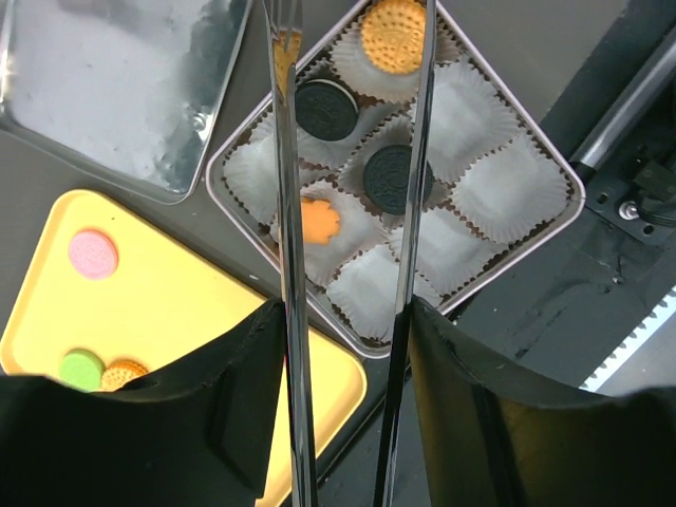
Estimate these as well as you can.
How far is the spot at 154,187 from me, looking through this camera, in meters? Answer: Roughly 0.338 m.
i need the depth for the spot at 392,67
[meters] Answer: 0.273 m.
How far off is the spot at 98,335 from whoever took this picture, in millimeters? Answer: I'd estimate 381 mm.
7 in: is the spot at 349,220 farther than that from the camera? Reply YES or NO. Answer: YES.
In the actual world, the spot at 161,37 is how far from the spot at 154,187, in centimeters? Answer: About 11.4 cm apart.
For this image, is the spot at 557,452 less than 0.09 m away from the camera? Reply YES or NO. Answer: YES.
